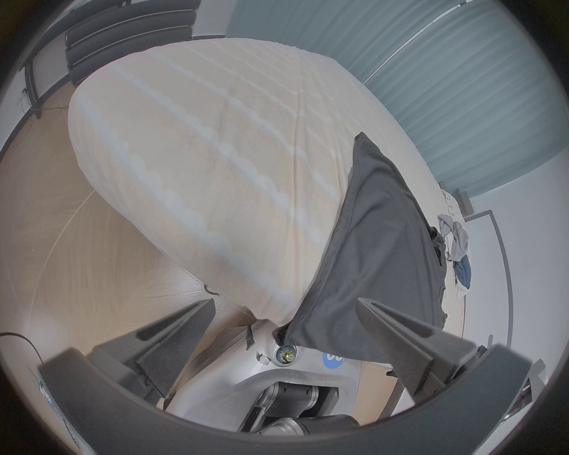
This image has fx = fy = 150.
The point at (241, 302) and the point at (148, 290): which of them is farther from the lens?
point at (148, 290)
How far into the scene is the point at (332, 330), counting from the camera, in inches?
6.1
i need the depth for the point at (311, 325)
Use inches.
5.9
Tell me the distance from the camera to the point at (246, 225). Use inches.
5.5
How far away does the point at (146, 283) sit from the point where this was shot, in inches?
15.2
Tell me the distance from the viewpoint to the point at (351, 317). Use inches.
6.5
